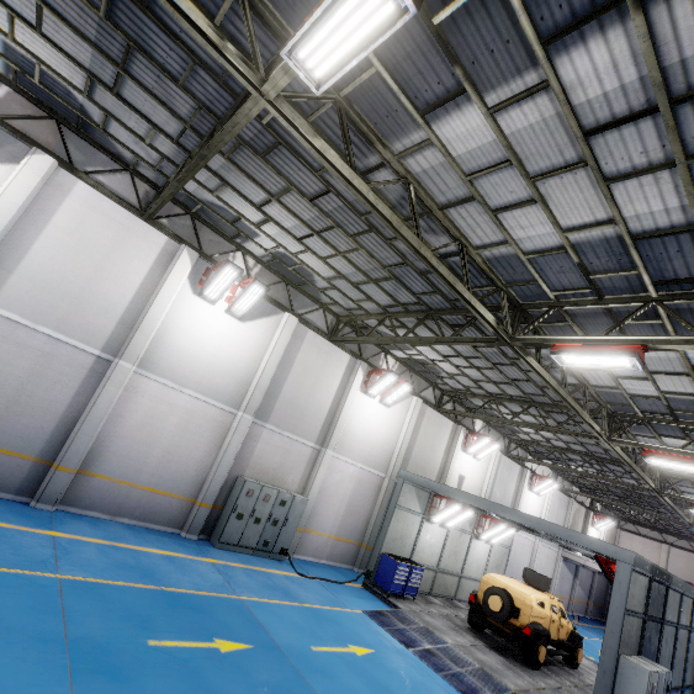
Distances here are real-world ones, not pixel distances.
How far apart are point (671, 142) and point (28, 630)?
11125 mm

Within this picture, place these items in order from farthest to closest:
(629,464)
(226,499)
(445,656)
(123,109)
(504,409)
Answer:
(504,409) > (629,464) > (226,499) > (445,656) > (123,109)

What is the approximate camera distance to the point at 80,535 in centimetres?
940

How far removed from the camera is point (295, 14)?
557cm

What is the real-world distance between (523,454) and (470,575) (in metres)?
9.75

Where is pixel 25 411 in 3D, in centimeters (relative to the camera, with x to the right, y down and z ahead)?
(-808, 161, 992)

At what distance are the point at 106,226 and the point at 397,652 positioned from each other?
13.8m

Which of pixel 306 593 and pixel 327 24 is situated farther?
pixel 306 593

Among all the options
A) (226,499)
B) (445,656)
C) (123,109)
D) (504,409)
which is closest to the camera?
(123,109)

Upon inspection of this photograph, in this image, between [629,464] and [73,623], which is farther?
[629,464]

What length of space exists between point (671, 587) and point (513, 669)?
217 inches

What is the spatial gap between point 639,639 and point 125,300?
16724mm

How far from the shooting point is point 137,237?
1143 centimetres

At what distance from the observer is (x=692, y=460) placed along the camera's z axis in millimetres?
12142

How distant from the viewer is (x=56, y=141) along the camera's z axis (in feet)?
33.7

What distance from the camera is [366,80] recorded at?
6.09 m

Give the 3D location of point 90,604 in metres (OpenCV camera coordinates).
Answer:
(-4.48, 4.50, 6.88)

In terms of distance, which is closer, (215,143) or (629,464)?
(215,143)

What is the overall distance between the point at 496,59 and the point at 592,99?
4.41 feet

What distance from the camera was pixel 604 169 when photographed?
5931 millimetres

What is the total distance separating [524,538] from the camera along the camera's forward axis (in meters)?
25.9

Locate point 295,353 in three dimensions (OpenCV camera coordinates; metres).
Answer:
(-1.93, 0.23, 14.78)

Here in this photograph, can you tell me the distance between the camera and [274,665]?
733cm
